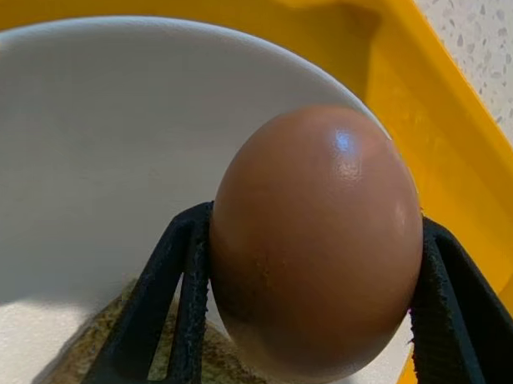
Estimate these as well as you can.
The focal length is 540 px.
Hey, how wide's the brown egg?
Options: 6 cm | 4 cm
4 cm
How far back from the lens is the brown egg?
Options: 15 cm | 9 cm | 6 cm | 4 cm
9 cm
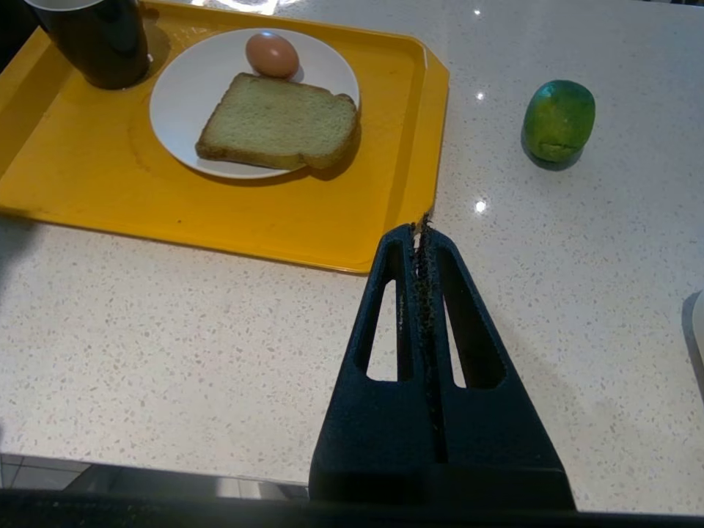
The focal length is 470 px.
Hey, how wide's the lime?
Options: 2 cm | 6 cm | 12 cm | 3 cm
6 cm
How far back from the lens is the lime?
Options: 74 cm | 23 cm | 13 cm | 42 cm
42 cm
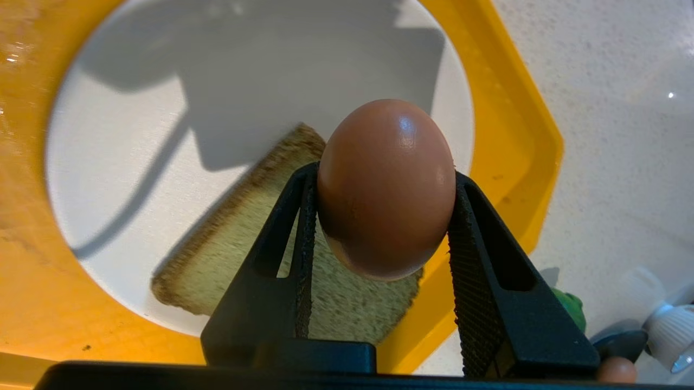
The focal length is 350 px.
How far back from the lens is the tray?
Options: 17 cm | 28 cm
17 cm
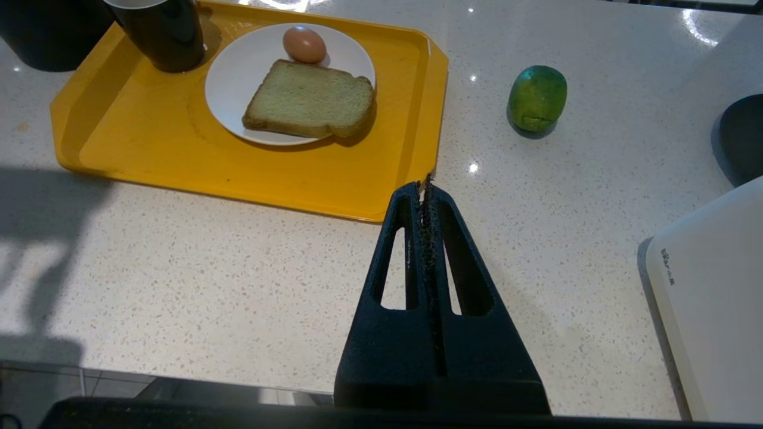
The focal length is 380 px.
How far back from the lens is the egg?
Options: 448 cm | 210 cm | 98 cm | 46 cm
46 cm
